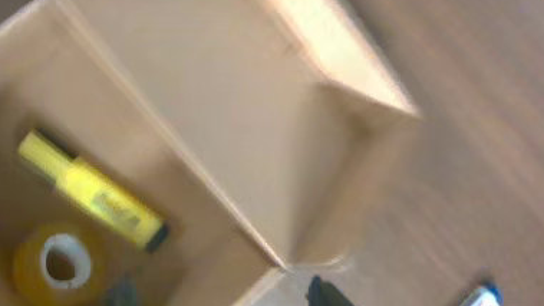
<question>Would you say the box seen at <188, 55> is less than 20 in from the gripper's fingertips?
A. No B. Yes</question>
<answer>B.</answer>
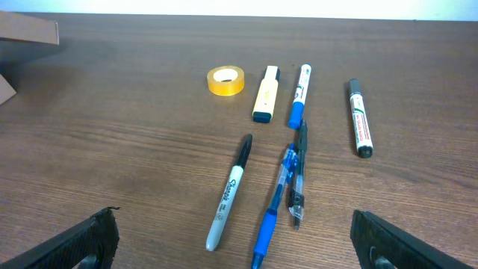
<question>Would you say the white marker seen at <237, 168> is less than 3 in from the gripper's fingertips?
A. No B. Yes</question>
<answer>A.</answer>
